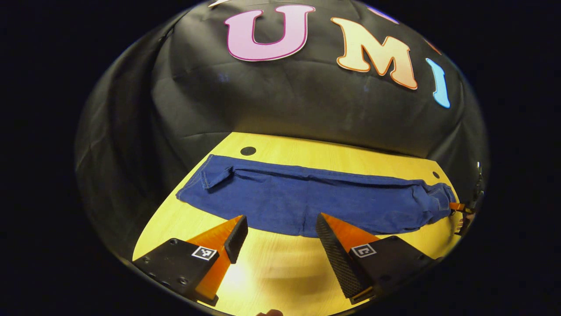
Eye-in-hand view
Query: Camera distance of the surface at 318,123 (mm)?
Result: 477
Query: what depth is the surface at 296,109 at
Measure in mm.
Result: 456
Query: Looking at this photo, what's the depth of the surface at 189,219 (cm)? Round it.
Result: 27
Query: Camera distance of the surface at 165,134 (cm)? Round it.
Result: 50
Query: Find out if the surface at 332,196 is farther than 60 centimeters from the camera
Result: No
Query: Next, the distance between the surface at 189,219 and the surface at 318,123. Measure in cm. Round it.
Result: 53
